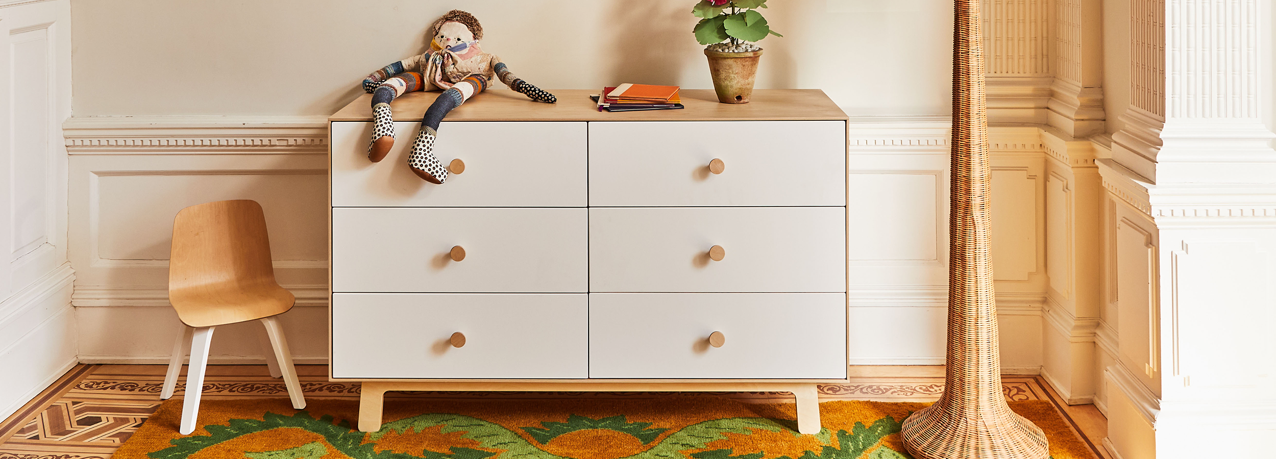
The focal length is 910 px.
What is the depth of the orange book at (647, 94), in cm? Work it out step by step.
Endpoints: (611, 91), (675, 94)
Actual size ≈ 15.6 cm
Size in the image = √((675 − 611)² + (94 − 91)²) = 64 px
Depth = focal length × actual size ÷ size in the image = 910 × 15.6 ÷ 64 = 221.8 cm
